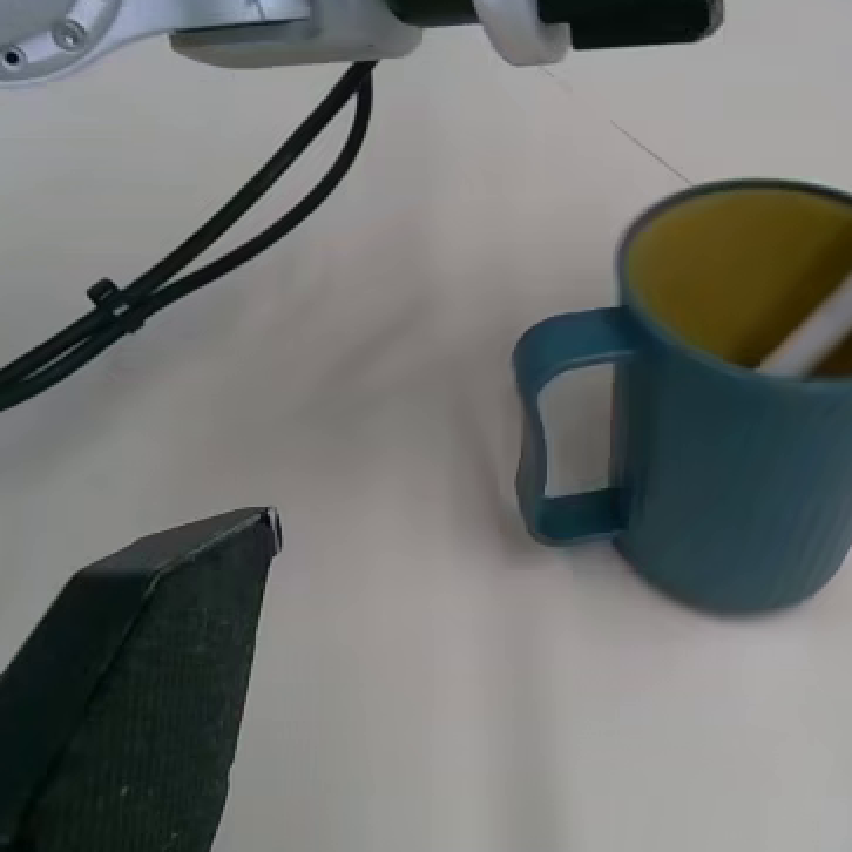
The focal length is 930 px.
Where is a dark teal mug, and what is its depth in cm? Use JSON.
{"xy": [747, 475], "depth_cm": 21.4}
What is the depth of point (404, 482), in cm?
28.9
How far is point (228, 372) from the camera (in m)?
0.317
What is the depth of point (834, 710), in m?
0.242
